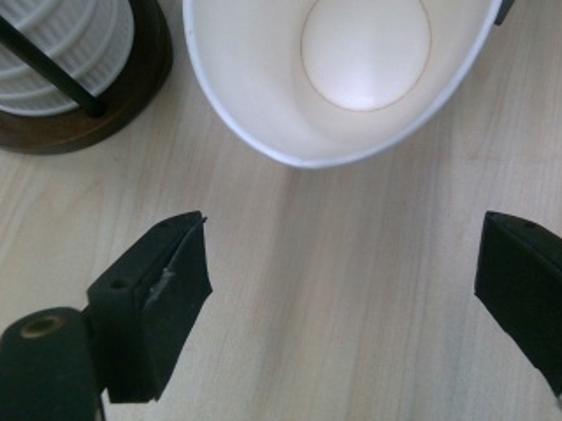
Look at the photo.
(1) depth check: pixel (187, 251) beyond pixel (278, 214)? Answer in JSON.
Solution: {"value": false}
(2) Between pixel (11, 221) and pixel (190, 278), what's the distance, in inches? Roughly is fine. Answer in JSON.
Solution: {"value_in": 5}
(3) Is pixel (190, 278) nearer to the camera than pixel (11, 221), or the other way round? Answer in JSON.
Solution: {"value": "pixel (190, 278)"}
